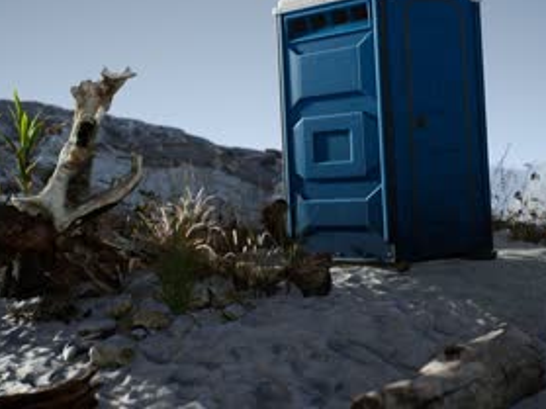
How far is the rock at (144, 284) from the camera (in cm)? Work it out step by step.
Edges: (126, 285), (158, 285)
Physical size ≈ 20.8 cm
Size in the image = 158 - 126 = 32 px
Focal length ≈ 770 px
Distance from the camera = focal length · physical size / size in the image = 770 · 20.8 / 32 = 500.5 cm
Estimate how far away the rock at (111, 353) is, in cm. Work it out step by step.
Edges: (88, 353), (134, 355)
Physical size ≈ 23.7 cm
Size in the image = √((134 - 88)² + (355 - 353)²) = 46 px
Distance from the camera = focal length · physical size / size in the image = 770 · 23.7 / 46 = 396.7 cm
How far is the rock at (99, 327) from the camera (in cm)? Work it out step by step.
Edges: (75, 329), (117, 327)
Physical size ≈ 23.4 cm
Size in the image = √((117 - 75)² + (329 - 327)²) = 42 px
Distance from the camera = focal length · physical size / size in the image = 770 · 23.4 / 42 = 429.0 cm
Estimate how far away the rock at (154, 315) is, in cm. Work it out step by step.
Edges: (132, 315), (171, 315)
Physical size ≈ 22.0 cm
Size in the image = 171 - 132 = 39 px
Distance from the camera = focal length · physical size / size in the image = 770 · 22.0 / 39 = 434.4 cm
